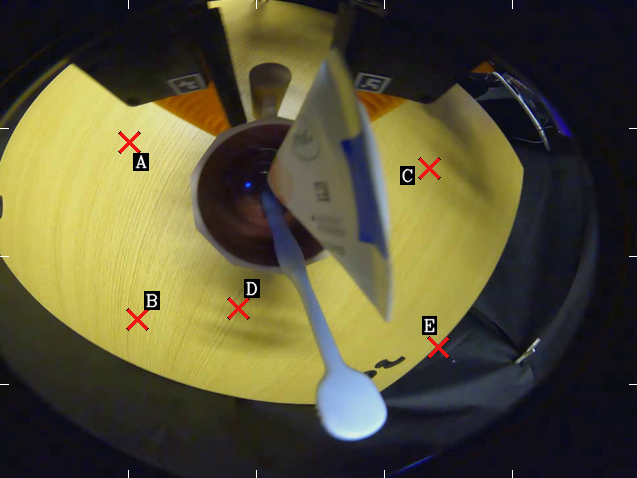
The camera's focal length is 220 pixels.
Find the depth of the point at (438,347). About 49 cm from the camera.
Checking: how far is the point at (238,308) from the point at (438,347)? They're about 61 cm apart.
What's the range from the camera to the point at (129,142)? That's 13 cm.
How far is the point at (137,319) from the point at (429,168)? 44 cm or so.
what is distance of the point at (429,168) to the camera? Roughly 24 cm.
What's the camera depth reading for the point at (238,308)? Maybe 22 cm.
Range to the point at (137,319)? I'd estimate 19 cm.
